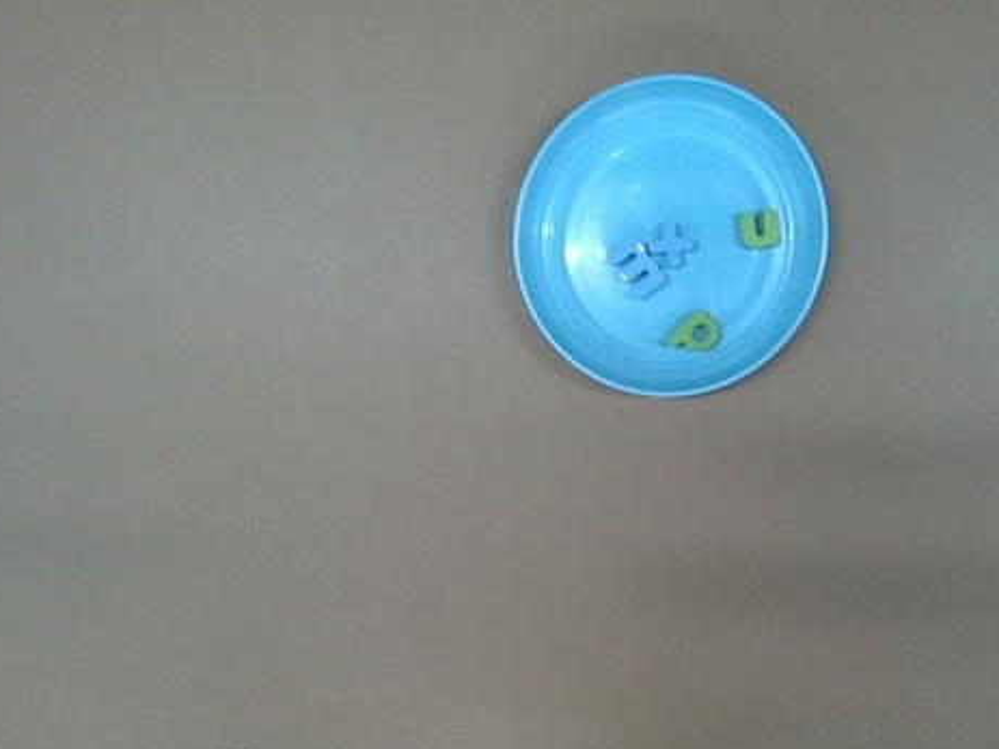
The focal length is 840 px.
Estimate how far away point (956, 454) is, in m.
0.571
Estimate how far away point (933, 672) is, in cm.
60.0
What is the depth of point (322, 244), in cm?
56.8
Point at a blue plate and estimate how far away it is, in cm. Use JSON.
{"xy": [672, 210], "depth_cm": 54.8}
